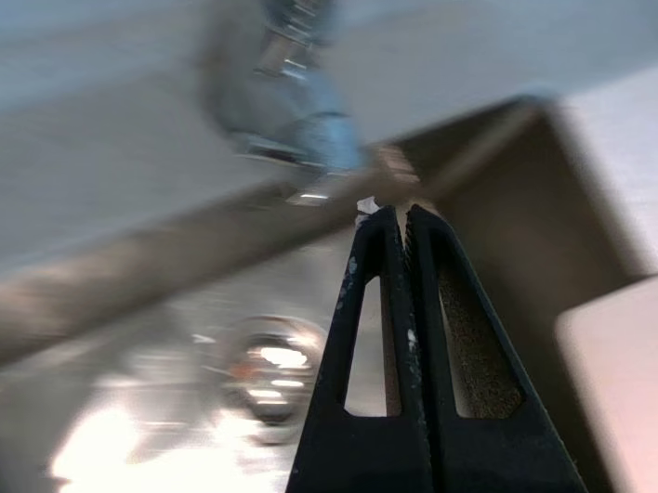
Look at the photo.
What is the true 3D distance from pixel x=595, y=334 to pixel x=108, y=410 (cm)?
about 40.5 centimetres
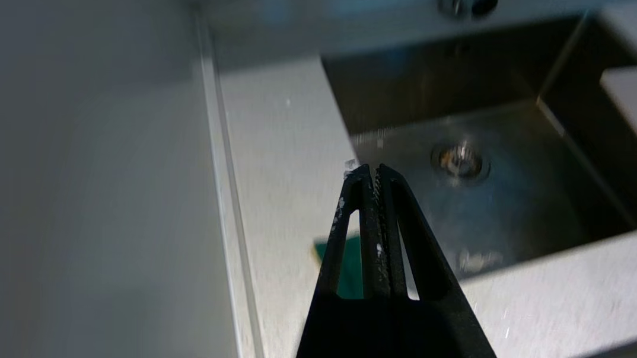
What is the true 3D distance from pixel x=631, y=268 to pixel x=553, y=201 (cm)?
about 31.0 centimetres
